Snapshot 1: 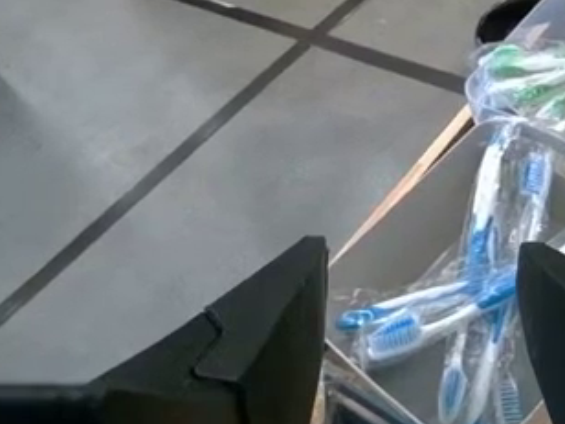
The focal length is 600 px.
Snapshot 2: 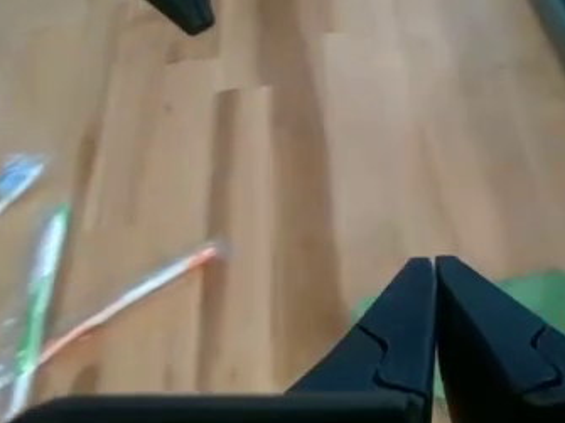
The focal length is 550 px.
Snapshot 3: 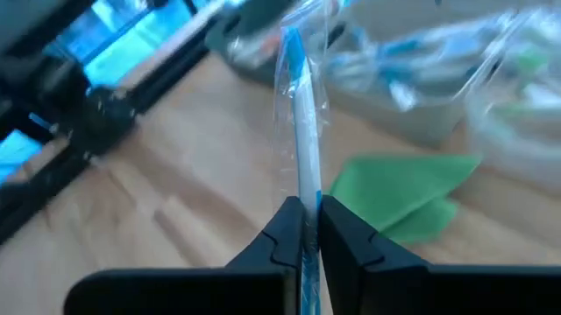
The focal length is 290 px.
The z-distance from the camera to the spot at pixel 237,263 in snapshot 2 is 14.2 in.
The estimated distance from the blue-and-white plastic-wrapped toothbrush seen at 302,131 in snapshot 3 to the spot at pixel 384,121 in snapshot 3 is 10.4 in.
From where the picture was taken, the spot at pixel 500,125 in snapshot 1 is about 15.0 in away.
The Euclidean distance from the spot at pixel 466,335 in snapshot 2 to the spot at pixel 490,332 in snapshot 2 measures 0.2 in.
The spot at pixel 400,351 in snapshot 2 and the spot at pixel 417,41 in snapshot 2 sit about 15.8 in from each other.
